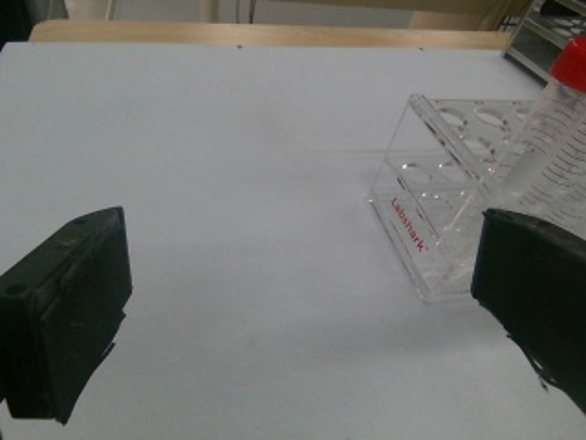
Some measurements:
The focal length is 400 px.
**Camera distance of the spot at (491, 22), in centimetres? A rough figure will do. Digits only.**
168

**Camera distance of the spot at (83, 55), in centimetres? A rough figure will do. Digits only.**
32

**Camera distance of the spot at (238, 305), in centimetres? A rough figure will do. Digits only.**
19

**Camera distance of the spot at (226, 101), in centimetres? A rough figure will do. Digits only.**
31

